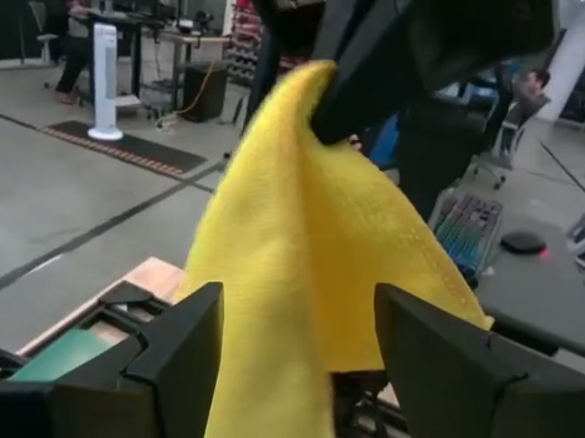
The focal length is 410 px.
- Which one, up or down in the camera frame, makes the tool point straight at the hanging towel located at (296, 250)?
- Up
